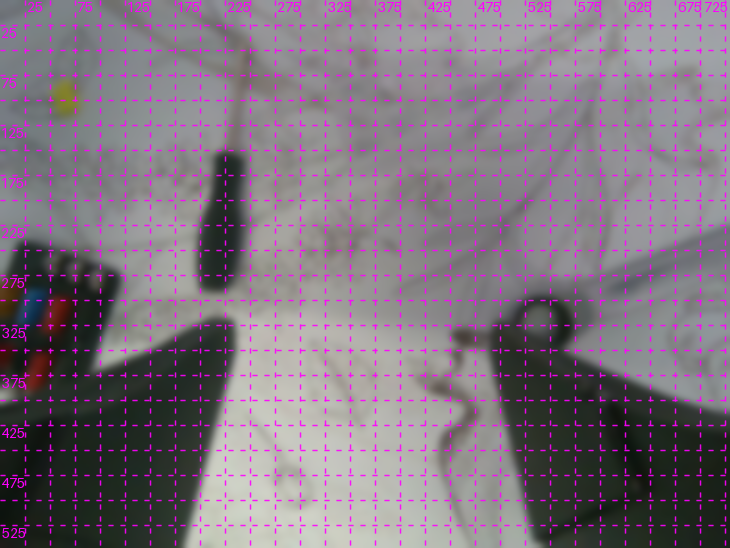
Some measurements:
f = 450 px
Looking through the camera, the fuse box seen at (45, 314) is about 22.8 cm away.
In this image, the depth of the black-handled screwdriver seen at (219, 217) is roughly 23.1 cm.
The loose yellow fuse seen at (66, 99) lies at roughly 26.8 cm from the camera.
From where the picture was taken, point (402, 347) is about 22.7 cm away.
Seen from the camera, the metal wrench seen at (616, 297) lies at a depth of 20.8 cm.
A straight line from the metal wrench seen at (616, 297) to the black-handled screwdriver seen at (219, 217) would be 19.8 cm long.
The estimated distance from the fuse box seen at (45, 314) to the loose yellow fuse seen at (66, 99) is 13.4 cm.
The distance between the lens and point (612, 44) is 22.3 cm.
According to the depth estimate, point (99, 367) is 25.2 cm from the camera.
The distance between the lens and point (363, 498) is 22.3 cm.
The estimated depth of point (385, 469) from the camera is 22.3 cm.
